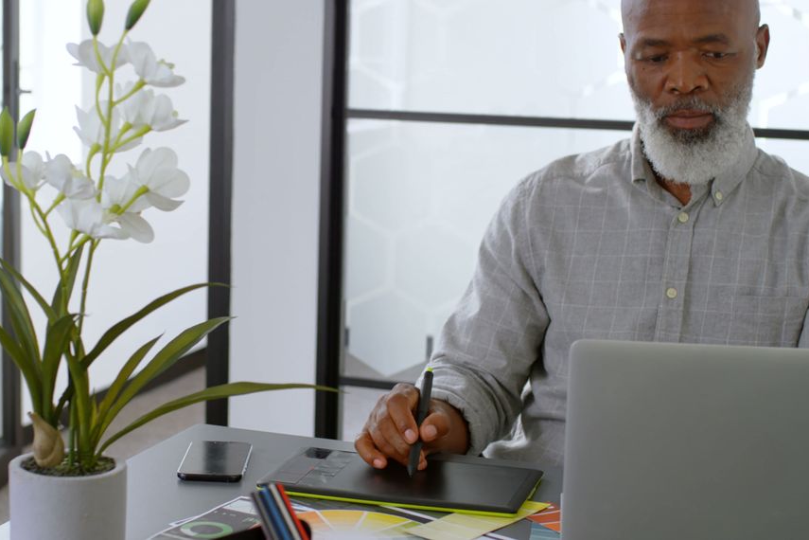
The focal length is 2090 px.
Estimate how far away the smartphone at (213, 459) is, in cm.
214.3
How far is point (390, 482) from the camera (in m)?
2.088
